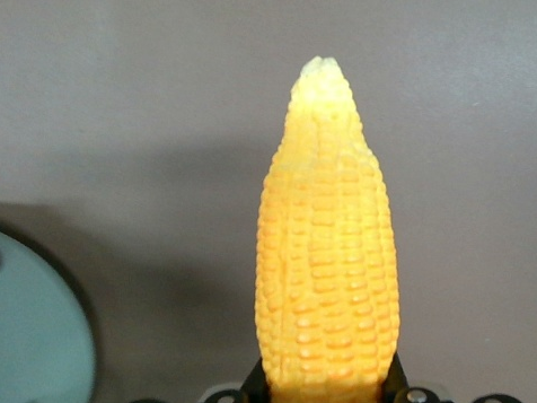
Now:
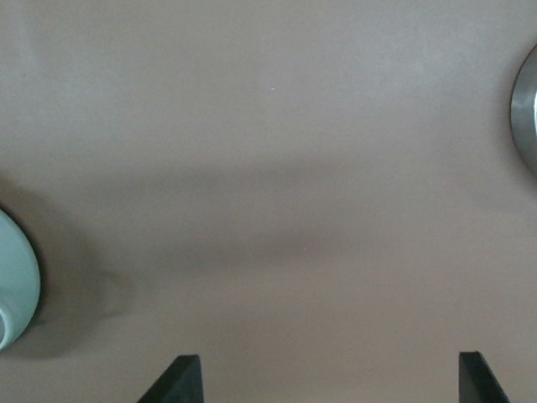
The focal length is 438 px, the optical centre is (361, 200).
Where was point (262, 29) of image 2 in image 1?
[471, 7]
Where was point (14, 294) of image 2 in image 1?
[67, 402]
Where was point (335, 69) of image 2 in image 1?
out of view
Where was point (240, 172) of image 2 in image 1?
[413, 220]
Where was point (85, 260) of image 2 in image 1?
[165, 337]
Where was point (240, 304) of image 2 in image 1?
out of view
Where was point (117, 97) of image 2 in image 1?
[238, 99]
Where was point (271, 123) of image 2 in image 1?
[467, 150]
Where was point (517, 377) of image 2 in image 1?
out of view
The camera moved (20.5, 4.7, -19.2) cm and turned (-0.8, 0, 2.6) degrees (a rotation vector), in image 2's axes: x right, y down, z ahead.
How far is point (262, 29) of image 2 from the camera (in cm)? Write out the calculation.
Match in image 1: (471, 7)
Lens distortion: small
Without the rotation = (471, 7) rotated by (0.8, 0, -2.6) degrees = (463, -5)
Parallax in x = 463 - 262 = 201 px
Pixels from centre = 463 - 361 = 102 px
Depth = (focal length * move right - pixels from centre * move ahead) / parallax = (438 * 20.5 - 102 * (-19.2)) / 201 = (8979 - (-1958.4)) / 201 = 10937.4 / 201 = 54.4 cm
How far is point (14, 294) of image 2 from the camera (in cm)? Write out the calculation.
Match in image 1: (67, 402)
Lens distortion: small
Without the rotation = (67, 402) rotated by (0.8, 0, -2.6) degrees = (78, 408)
Parallax in y = 408 - 294 = 114 px
Pixels from centre = 408 - 200 = 208 px
Depth = (focal length * move down - pixels from centre * move ahead) / parallax = (438 * 4.7 - 208 * (-19.2)) / 114 = (2058.6 - (-3993.6)) / 114 = 6052.2 / 114 = 53.1 cm
